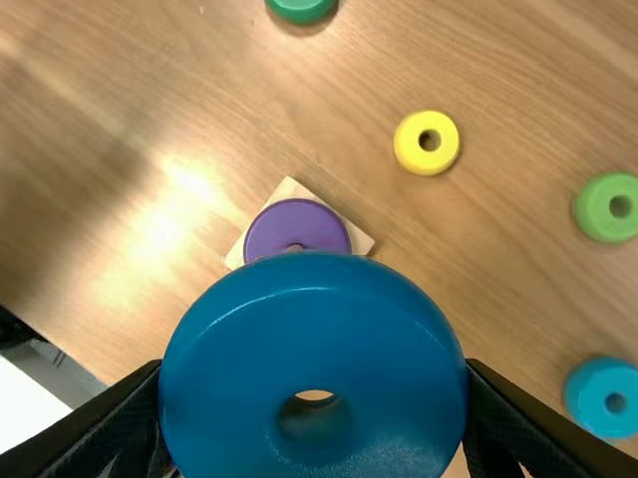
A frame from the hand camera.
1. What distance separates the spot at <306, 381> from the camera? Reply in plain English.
Looking through the camera, the spot at <306, 381> is about 7.7 cm away.
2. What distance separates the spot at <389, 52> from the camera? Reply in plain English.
Looking through the camera, the spot at <389, 52> is about 30.2 cm away.
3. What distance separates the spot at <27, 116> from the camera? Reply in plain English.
Looking through the camera, the spot at <27, 116> is about 31.5 cm away.
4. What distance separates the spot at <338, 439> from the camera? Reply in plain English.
Looking through the camera, the spot at <338, 439> is about 8.5 cm away.
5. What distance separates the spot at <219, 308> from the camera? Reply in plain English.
Looking through the camera, the spot at <219, 308> is about 7.5 cm away.
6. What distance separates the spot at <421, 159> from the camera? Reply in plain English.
Looking through the camera, the spot at <421, 159> is about 28.6 cm away.
